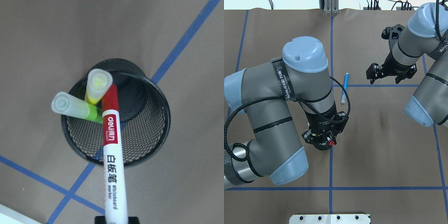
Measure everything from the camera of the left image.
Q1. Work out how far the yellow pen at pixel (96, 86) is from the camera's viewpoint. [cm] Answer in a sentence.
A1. The range from the camera to the yellow pen at pixel (96, 86) is 15.5 centimetres.

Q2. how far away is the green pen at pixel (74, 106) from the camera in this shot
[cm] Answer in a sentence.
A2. Relative to the camera, the green pen at pixel (74, 106) sits at a depth of 15.6 centimetres.

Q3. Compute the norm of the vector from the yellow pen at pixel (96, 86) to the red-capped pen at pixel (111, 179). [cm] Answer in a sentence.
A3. Going straight from the yellow pen at pixel (96, 86) to the red-capped pen at pixel (111, 179) covers 6.6 centimetres.

